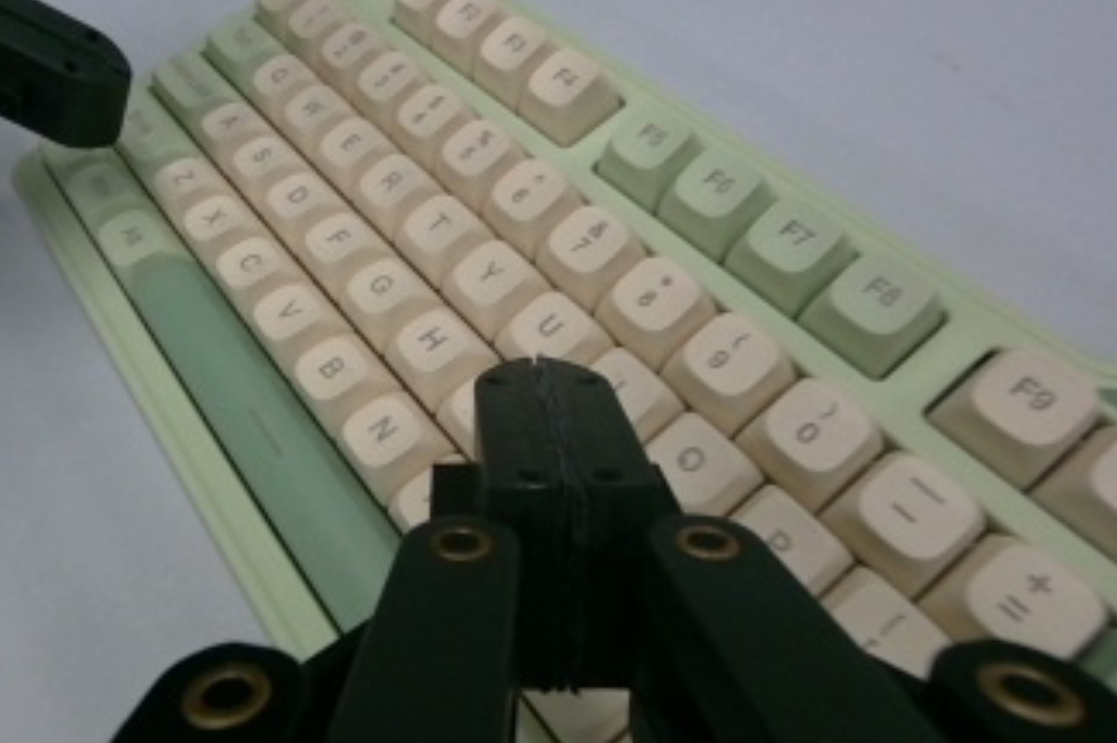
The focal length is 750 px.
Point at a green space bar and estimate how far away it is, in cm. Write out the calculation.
Position in the image: (321, 510)
Edge pixels: (227, 457), (299, 410)
Apparent size = √((299 − 227)² + (457 − 410)²) = 86 px
Real size ≈ 1.7 cm
Distance = focal length × real size / apparent size = 750 × 1.7 / 86 = 14.8 cm
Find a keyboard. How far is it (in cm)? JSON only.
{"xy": [403, 201], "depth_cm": 17.3}
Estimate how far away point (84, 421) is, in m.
0.193
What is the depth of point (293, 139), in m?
0.198
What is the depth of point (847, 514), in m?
0.120
